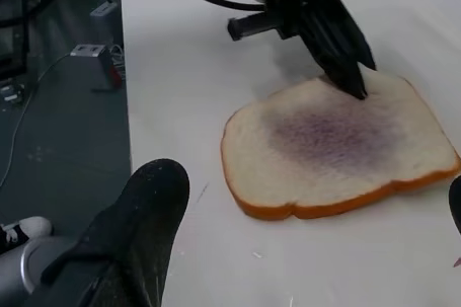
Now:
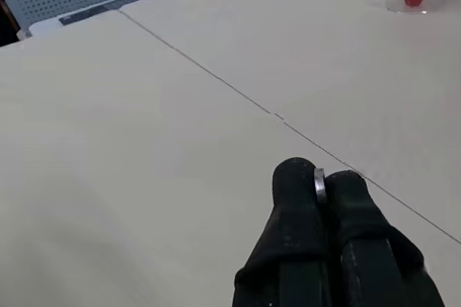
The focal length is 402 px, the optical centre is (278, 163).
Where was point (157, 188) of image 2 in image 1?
[419, 8]
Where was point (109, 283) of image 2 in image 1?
[396, 50]
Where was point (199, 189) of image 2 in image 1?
[453, 14]
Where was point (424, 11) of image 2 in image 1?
out of view
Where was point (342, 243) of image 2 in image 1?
on the gripper
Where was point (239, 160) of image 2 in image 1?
out of view
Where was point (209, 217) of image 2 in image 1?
out of view
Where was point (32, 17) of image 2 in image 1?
out of view
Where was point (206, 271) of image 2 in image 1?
out of view
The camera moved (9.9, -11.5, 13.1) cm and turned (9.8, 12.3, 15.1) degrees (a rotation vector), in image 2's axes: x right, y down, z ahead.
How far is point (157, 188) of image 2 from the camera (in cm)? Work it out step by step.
Same point in image 1: (419, 8)
Lens distortion: small
Corrected for the turn = (419, 8) rotated by (-9.8, -12.3, -15.1) degrees = (292, 69)
Shift in x = 292 - 157 = 135 px
Pixels from centre = 292 - 278 = 14 px
Depth = (focal length * move right - pixels from centre * move ahead) / shift = (402 * 9.9 - 14 * 13.1) / 135 = (3979.8 - 183.4) / 135 = 3796.4 / 135 = 28.1 cm
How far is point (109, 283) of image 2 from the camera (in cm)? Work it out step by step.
Same point in image 1: (396, 50)
Lens distortion: small
Corrected for the turn = (396, 50) rotated by (-9.8, -12.3, -15.1) degrees = (283, 109)
Shift in x = 283 - 109 = 174 px
Pixels from centre = 283 - 278 = 5 px
Depth = (focal length * move right - pixels from centre * move ahead) / shift = (402 * 9.9 - 5 * 13.1) / 174 = (3979.8 - 65.5) / 174 = 3914.3 / 174 = 22.5 cm
